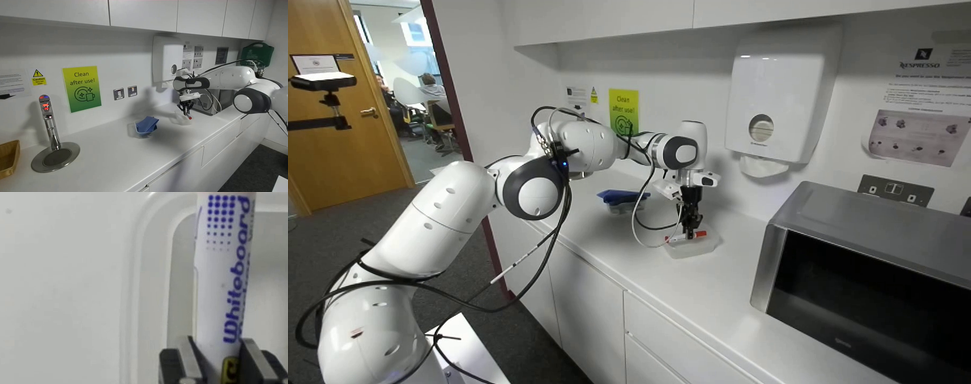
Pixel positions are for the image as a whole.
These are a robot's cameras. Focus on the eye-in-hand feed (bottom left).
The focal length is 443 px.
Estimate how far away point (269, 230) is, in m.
0.22
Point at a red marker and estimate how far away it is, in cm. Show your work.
Location: (226, 279)
Endpoints: (196, 288), (246, 291)
Span in pixels = √((246 − 196)² + (291 − 288)²) = 50 px
True span ≈ 1.7 cm
Distance = focal length × true span ÷ span in pixels = 443 × 1.7 ÷ 50 = 15.1 cm
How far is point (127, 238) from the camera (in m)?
0.23
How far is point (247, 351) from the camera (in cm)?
15.5
